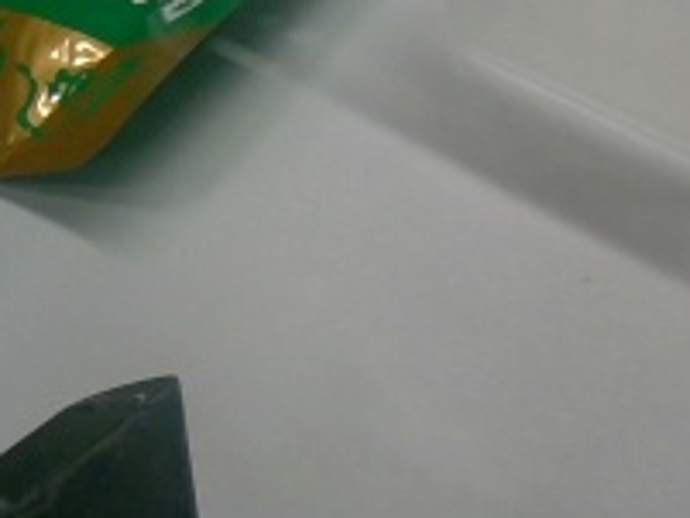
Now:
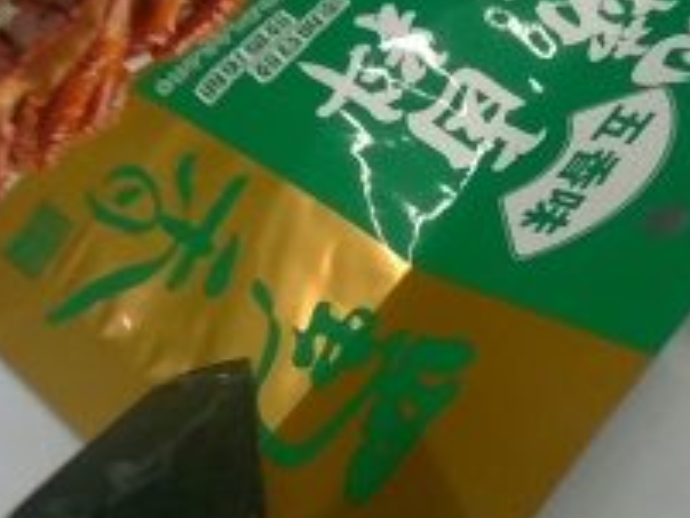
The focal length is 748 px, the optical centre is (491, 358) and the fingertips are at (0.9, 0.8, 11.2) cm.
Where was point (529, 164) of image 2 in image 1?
out of view
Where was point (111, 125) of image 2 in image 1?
out of view
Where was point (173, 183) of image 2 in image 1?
out of view
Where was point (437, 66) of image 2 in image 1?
out of view
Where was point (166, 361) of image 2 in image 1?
out of view
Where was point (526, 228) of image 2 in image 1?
[173, 13]
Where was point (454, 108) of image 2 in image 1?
out of view
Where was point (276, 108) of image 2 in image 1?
out of view
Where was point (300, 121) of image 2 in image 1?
out of view
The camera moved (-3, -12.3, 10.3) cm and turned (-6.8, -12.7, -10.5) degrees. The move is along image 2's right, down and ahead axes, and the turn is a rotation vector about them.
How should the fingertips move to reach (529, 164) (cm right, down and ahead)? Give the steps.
In image 1: out of view, so can't triangulate
Estimated depth ≈ 13.2 cm
Right of the camera = (x − centre x) × depth ÷ focal length = (529 − 491) × 13.2 ÷ 748 = 0.7 cm
Down from the camera = (y − centre y) × depth ÷ focal length = (164 − 358) × 13.2 ÷ 748 = -3.4 cm
From the fingertips = (right, down, depth) − fingertips = (0.7, -3.4, 13.2) − (0.9, 0.8, 11.2) = (-0.2, -4.2, 2.0) cm
If I closed now, would that point be between the fingertips? no
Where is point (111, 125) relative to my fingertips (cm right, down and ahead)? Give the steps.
In image 1: out of view, so can't triangulate
Estimated depth ≈ 15.5 cm
Right of the camera = (x − centre x) × depth ÷ focal length = (111 − 491) × 15.5 ÷ 748 = -7.9 cm
Down from the camera = (y − centre y) × depth ÷ focal length = (125 − 358) × 15.5 ÷ 748 = -4.8 cm
From the fingertips = (right, down, depth) − fingertips = (-7.9, -4.8, 15.5) − (0.9, 0.8, 11.2) = (-8.8, -5.6, 4.3) cm
If I closed now, would that point be between the fingertips? no
